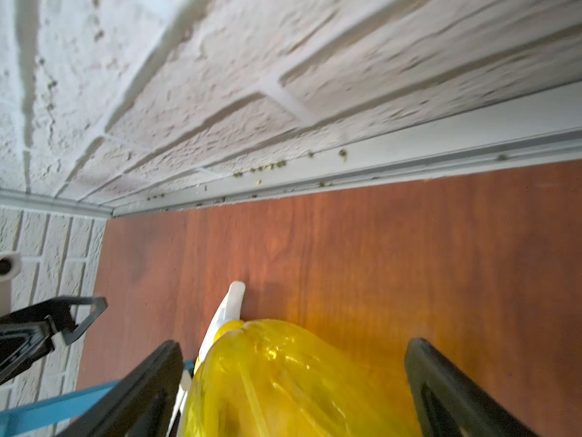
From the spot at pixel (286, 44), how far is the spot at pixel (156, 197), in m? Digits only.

0.417

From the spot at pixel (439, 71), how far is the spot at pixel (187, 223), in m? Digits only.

0.315

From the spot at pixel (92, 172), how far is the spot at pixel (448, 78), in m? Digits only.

0.434

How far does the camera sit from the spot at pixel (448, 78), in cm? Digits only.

11.9

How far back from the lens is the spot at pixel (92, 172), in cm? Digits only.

35.6

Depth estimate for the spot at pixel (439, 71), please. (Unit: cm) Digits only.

11.6

